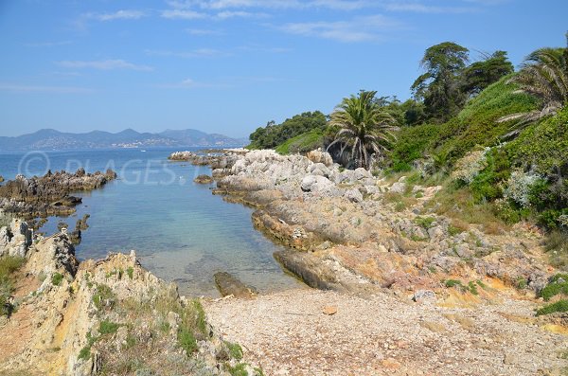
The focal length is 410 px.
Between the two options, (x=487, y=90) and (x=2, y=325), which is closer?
(x=2, y=325)

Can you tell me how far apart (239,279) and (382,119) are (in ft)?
86.2

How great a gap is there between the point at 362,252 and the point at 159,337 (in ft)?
37.1

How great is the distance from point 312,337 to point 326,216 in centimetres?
1370

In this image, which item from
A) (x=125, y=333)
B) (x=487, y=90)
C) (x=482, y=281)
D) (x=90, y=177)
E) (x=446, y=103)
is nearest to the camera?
(x=125, y=333)

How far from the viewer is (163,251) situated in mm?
23109

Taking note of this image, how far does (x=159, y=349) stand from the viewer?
7.89 meters

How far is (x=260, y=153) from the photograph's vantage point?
62.4 metres

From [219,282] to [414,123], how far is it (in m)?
38.7

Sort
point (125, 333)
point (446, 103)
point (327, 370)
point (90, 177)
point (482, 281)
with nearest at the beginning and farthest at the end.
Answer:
point (125, 333) < point (327, 370) < point (482, 281) < point (446, 103) < point (90, 177)

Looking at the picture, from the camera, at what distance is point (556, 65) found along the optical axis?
2280cm

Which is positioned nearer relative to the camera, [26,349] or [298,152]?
[26,349]

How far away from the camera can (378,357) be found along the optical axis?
9930 mm

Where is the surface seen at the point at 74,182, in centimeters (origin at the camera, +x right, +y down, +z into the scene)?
(-2605, -71, 5141)

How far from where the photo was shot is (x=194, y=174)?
68062 millimetres

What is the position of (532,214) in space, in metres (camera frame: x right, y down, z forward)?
(10.43, 1.11, 17.36)

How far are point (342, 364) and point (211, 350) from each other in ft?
10.4

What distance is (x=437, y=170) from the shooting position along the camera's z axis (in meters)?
27.3

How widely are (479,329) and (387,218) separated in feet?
37.1

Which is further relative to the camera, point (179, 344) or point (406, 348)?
point (406, 348)

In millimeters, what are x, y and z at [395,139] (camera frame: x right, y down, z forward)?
(10534, -4572, 39188)

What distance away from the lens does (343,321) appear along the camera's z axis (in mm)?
12219

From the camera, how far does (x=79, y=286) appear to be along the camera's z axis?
9.80 m
